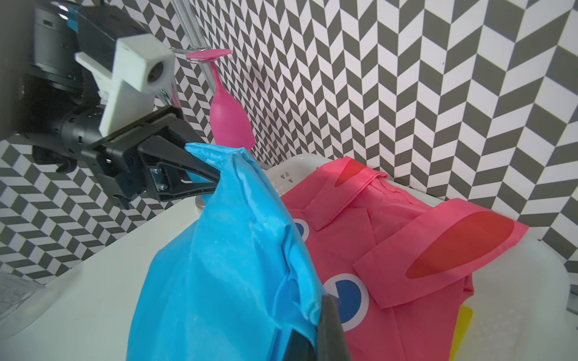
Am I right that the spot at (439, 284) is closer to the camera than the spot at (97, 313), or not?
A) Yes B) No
A)
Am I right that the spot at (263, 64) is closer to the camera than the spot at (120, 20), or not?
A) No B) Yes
A)
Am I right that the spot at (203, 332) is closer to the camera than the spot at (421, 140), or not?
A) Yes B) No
A)
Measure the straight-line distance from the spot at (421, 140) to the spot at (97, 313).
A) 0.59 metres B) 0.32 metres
A)
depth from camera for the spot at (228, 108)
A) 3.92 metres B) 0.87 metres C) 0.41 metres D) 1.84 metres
C)
